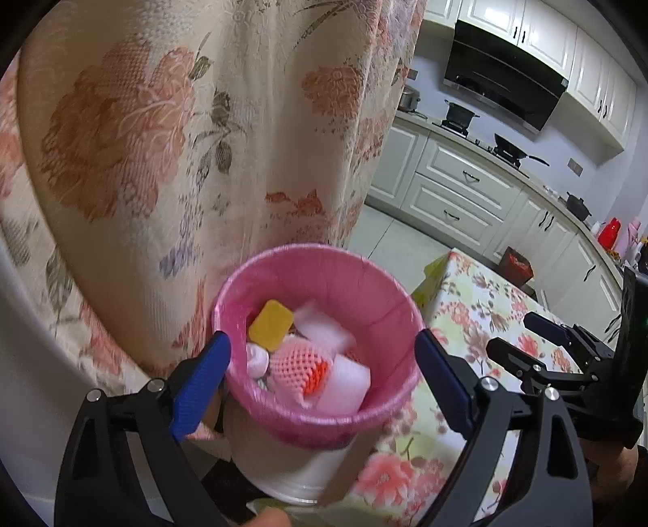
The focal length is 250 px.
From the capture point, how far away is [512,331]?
0.40 meters

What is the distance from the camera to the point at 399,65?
390 millimetres

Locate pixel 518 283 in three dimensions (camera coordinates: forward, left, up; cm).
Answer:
(135.0, -137.3, -11.8)

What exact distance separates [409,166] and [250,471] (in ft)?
5.89

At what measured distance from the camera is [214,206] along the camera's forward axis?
21.3 cm

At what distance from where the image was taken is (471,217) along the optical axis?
4.987 feet

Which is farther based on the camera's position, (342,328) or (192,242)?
(342,328)

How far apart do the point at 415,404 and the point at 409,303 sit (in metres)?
0.14

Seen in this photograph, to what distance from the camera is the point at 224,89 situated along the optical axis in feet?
0.48

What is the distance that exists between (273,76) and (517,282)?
1851 mm

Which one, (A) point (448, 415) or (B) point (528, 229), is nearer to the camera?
(A) point (448, 415)

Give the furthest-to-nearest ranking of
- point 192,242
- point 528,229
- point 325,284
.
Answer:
1. point 528,229
2. point 325,284
3. point 192,242

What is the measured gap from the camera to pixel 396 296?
32.2 centimetres

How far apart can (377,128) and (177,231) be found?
470 mm

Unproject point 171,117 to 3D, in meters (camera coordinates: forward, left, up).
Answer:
(0.095, 0.079, 0.078)

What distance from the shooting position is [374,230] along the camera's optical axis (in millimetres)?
1693

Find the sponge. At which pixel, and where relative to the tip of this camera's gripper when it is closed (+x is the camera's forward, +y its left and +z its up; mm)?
(271, 324), offset (223, 74, -49)

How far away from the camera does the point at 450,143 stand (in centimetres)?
134.0

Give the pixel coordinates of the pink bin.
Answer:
[376,284]
